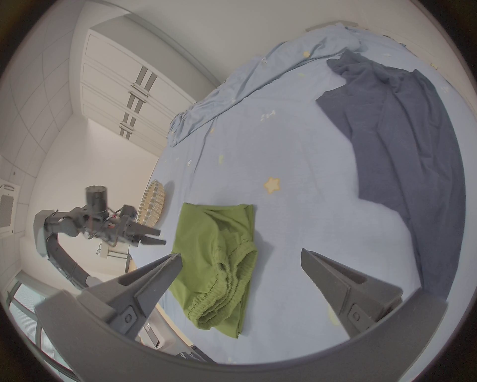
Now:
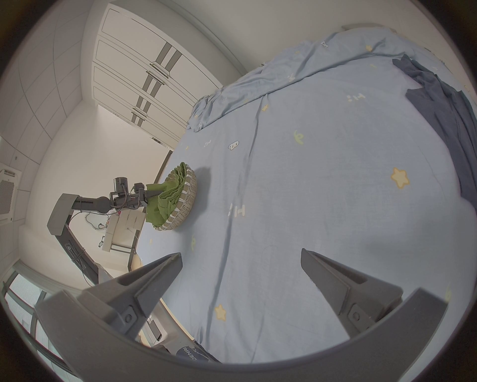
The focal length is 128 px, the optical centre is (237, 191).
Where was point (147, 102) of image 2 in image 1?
[133, 118]
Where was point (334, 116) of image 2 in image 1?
[245, 137]
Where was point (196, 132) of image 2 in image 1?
[172, 148]
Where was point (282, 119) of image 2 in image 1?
[217, 142]
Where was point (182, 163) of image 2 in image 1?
[154, 181]
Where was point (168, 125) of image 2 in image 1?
[153, 138]
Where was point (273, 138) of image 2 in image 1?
[208, 158]
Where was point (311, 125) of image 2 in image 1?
[230, 147]
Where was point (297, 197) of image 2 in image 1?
[208, 202]
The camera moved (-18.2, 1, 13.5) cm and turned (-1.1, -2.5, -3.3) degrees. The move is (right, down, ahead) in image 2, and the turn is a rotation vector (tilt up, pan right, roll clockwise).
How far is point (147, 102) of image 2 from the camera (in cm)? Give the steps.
In image 1: (133, 118)
Lens distortion: too large to triangulate
Depth ≈ 119.0 cm
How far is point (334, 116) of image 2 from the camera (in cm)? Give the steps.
In image 1: (245, 137)
Lens distortion: too large to triangulate
Depth ≈ 23.5 cm
